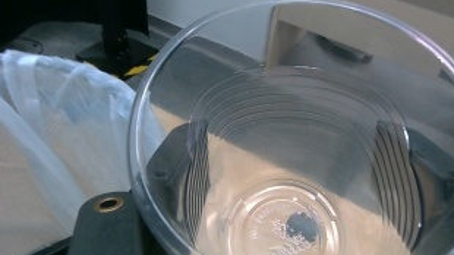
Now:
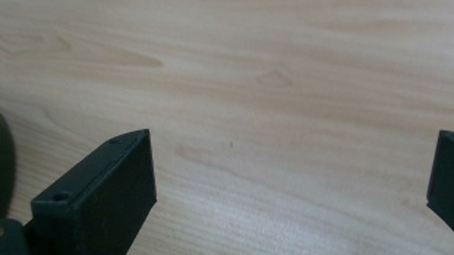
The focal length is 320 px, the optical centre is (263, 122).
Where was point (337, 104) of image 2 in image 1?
out of view
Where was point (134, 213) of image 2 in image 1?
on the gripper
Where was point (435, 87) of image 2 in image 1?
out of view
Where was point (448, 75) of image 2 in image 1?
out of view
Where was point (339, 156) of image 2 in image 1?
out of view
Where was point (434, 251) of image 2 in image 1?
out of view
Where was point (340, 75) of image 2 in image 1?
out of view
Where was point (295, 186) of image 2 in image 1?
out of view
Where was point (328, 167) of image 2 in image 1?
out of view
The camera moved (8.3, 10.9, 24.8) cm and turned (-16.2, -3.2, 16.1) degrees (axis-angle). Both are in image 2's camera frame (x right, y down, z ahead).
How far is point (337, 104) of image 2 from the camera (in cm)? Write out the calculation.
In image 1: out of view, so can't triangulate
Depth by eye ≈ 17.9 cm
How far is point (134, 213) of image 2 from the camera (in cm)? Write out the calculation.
In image 1: it moves with the camera, so can't triangulate
Depth by eye ≈ 8.2 cm
